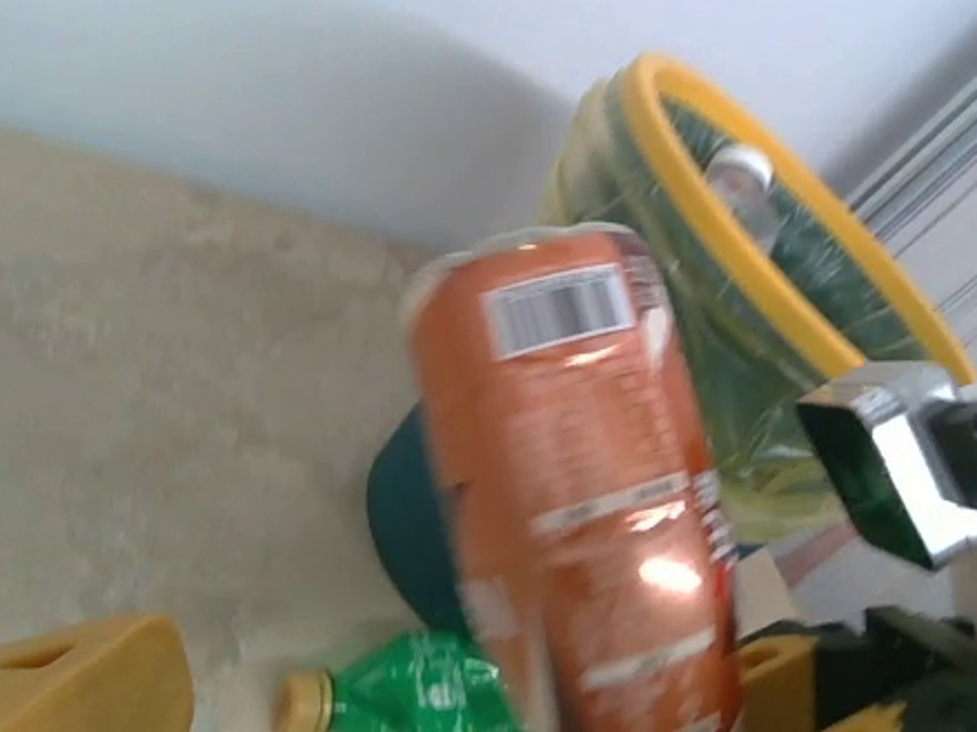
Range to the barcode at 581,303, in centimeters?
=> The barcode at 581,303 sits about 17.4 centimeters away.
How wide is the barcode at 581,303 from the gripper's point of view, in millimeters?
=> Close to 13 millimeters.
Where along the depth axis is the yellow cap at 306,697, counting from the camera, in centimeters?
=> Its depth is about 39.8 centimeters.
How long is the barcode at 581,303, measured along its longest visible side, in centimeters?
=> around 2.8 centimeters
